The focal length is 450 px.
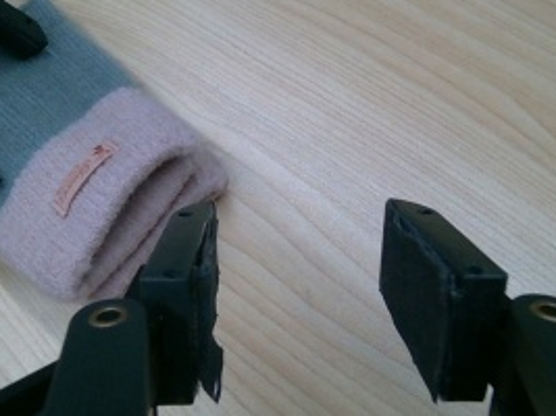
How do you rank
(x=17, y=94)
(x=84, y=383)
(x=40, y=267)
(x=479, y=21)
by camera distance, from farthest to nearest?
(x=479, y=21) → (x=17, y=94) → (x=40, y=267) → (x=84, y=383)

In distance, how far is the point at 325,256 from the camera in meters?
0.187

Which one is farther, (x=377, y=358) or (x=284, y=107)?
(x=284, y=107)

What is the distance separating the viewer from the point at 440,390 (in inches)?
3.05

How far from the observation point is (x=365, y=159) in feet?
0.672

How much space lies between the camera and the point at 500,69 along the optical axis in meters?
0.223

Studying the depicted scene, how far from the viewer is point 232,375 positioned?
0.556 ft

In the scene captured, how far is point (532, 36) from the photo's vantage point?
0.230m

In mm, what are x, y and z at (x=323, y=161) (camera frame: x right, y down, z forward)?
(20, -21, 205)

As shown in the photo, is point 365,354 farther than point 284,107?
No

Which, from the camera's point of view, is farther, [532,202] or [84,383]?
[532,202]

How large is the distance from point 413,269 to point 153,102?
13.6 centimetres

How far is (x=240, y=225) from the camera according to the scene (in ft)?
0.635

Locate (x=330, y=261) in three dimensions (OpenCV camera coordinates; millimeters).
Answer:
(21, 22, 186)

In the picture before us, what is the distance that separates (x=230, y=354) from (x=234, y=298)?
0.071 feet

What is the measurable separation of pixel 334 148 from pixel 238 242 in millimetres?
61

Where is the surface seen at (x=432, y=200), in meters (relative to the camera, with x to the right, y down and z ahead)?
(0.066, -0.003, 0.196)

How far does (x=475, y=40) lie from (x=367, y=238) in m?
0.122

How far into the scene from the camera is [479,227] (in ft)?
0.626

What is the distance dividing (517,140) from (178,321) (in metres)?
0.190

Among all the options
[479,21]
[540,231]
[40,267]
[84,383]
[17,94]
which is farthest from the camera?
[479,21]

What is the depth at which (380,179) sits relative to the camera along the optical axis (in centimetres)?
20.0

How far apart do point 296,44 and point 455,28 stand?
0.081 m
